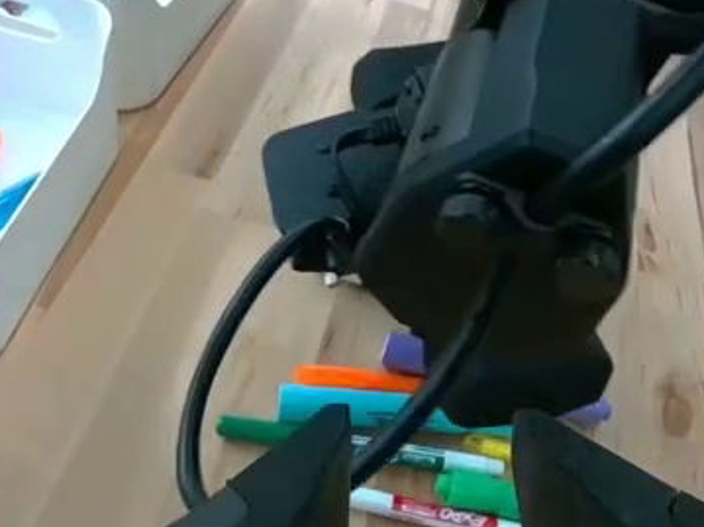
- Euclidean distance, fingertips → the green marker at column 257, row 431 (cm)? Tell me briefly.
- About 20.0 cm from the green marker at column 257, row 431.
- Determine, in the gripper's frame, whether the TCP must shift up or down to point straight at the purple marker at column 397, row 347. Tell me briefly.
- Shift down.
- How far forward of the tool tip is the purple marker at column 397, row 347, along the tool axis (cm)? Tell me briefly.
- The purple marker at column 397, row 347 is 20.5 cm ahead.
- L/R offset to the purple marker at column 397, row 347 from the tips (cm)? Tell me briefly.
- From here, 0.6 cm left.
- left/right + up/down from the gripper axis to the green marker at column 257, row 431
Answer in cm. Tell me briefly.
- Move the gripper 7.0 cm left and 8.9 cm down.
